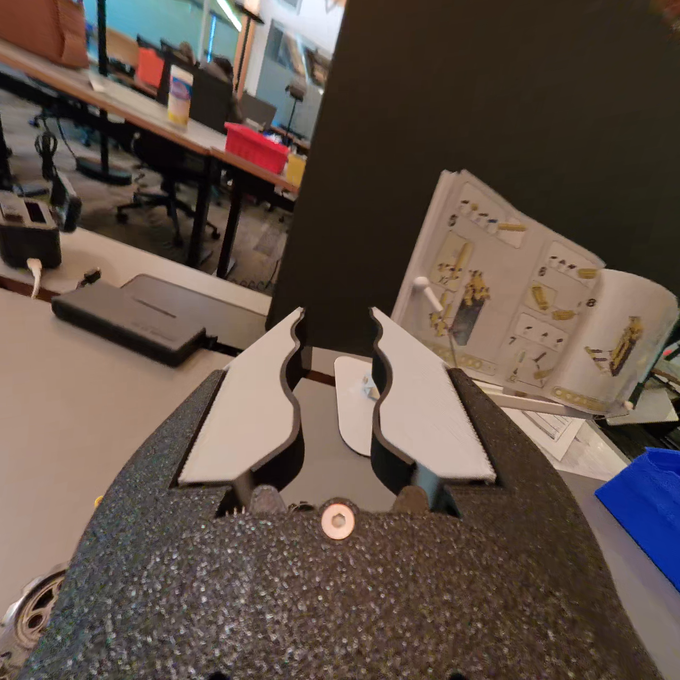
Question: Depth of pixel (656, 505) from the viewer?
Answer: Around 14.6 in.

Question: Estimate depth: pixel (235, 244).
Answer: Around 97.0 in.

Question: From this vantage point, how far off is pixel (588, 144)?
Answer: Around 8.1 in.

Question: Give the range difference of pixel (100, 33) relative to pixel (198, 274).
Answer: Around 60.9 in.

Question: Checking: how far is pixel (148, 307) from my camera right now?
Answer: Around 12.6 in.

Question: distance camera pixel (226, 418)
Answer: Around 3.0 in.

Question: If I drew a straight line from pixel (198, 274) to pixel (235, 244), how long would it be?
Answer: Around 88.2 in.

